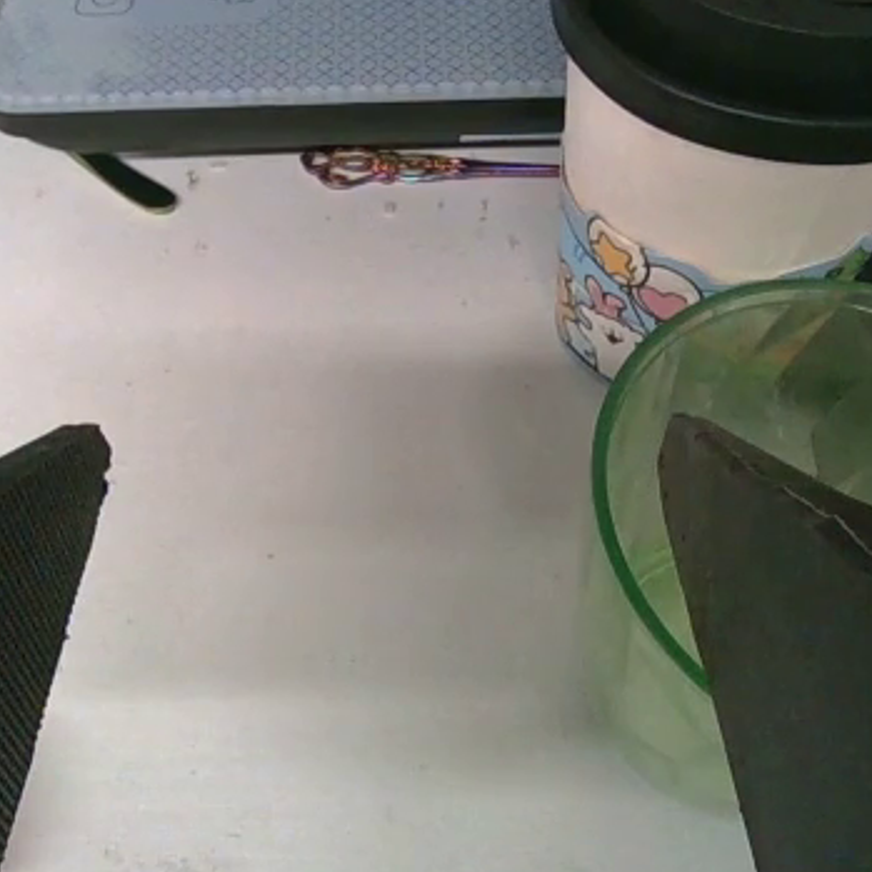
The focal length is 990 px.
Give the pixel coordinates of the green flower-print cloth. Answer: I can't spot any green flower-print cloth.
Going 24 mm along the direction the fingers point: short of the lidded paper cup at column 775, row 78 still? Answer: yep
